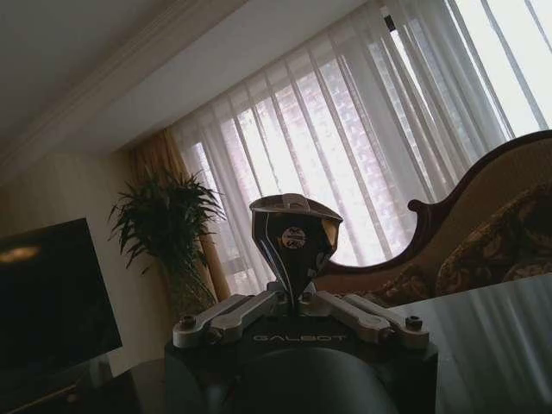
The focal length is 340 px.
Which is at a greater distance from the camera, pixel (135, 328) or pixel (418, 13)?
pixel (135, 328)
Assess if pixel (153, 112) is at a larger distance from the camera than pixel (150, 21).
yes
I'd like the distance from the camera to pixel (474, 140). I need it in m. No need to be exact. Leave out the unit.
2.1
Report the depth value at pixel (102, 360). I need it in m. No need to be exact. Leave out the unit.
2.4
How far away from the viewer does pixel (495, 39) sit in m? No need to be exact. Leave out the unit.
2.0
